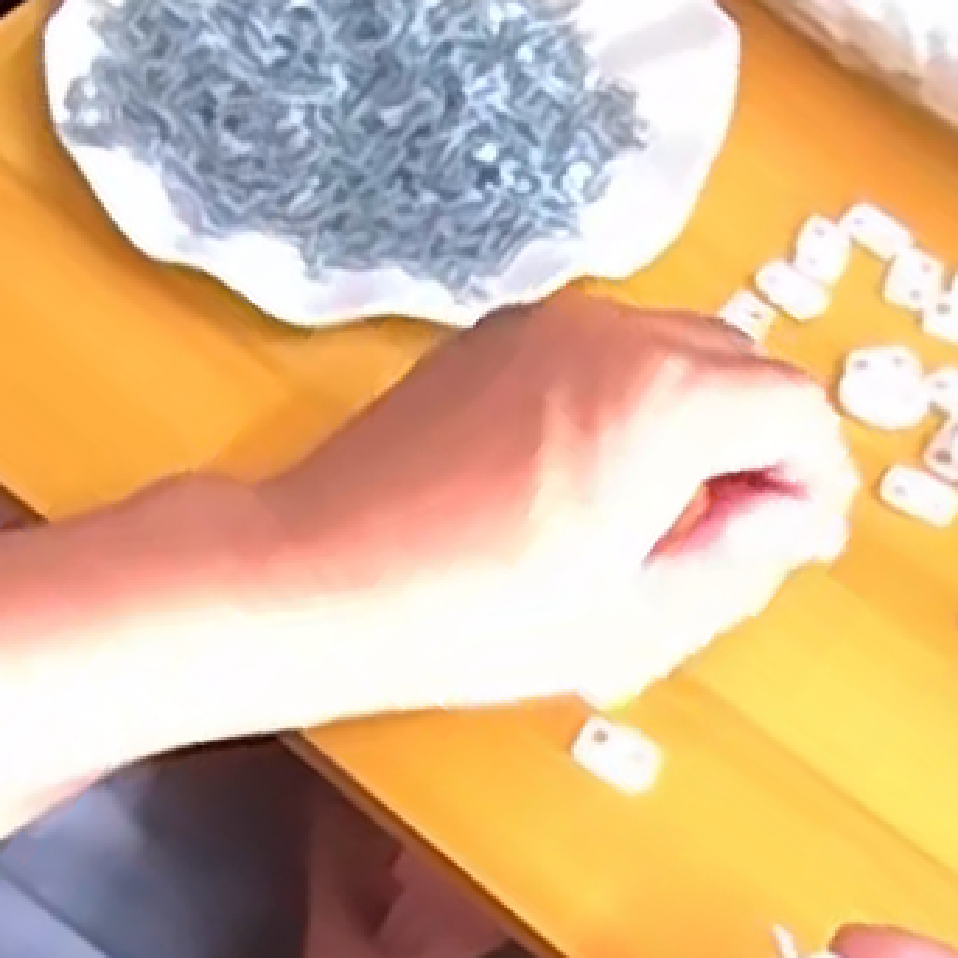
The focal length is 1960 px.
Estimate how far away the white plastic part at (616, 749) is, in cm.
45.9
